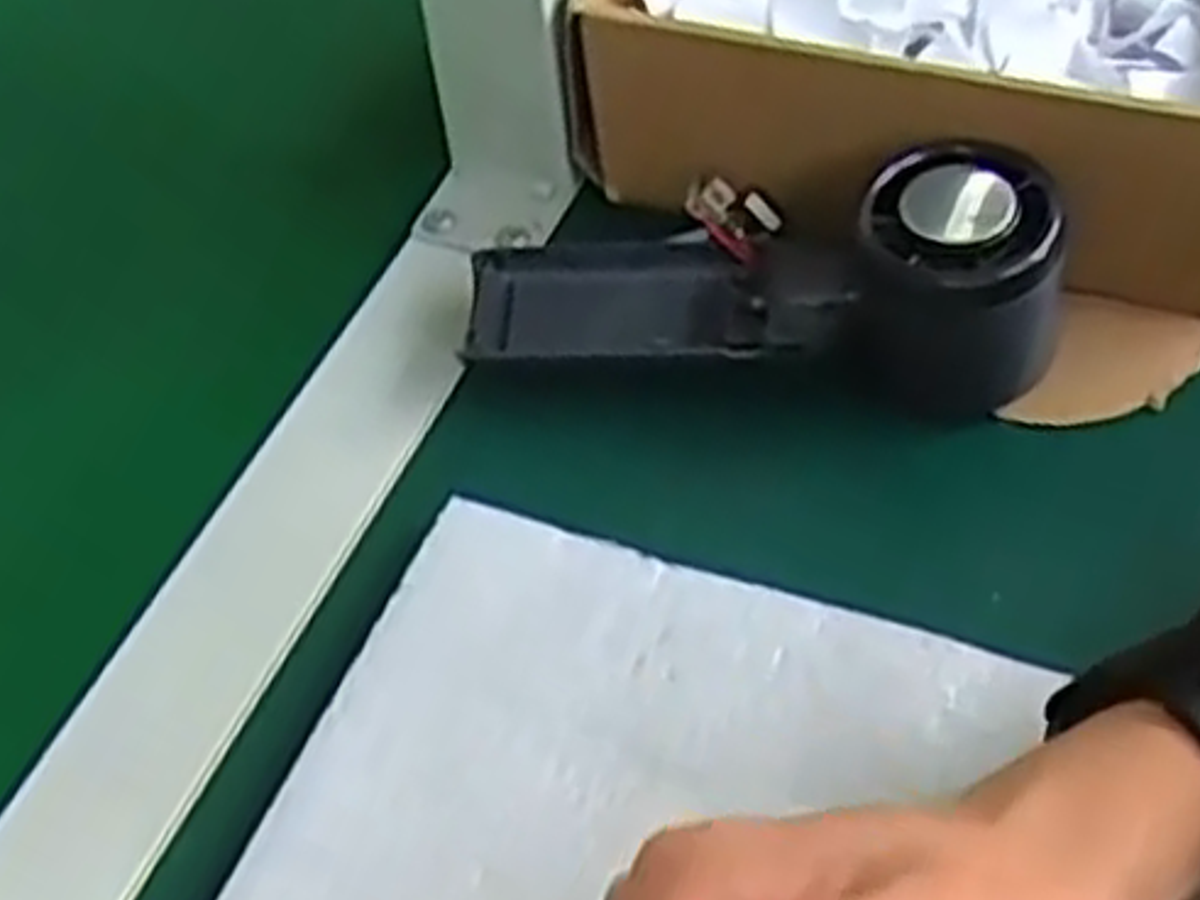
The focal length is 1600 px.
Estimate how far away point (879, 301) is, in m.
0.42
